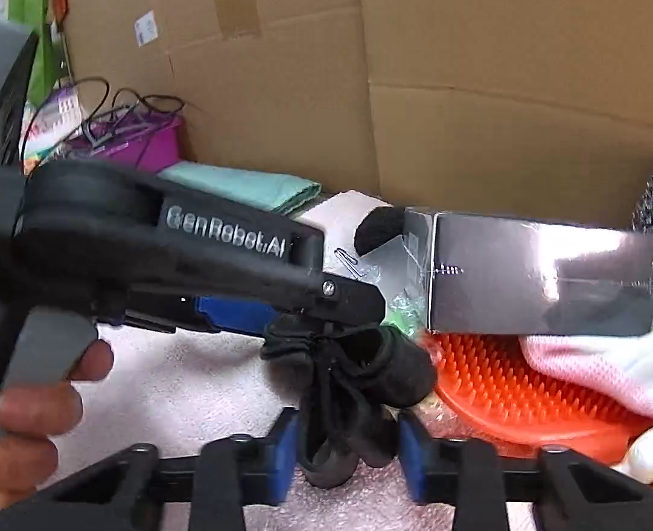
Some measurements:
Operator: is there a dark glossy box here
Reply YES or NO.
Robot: YES
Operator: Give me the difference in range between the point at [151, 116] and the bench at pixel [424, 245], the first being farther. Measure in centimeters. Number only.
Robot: not in view
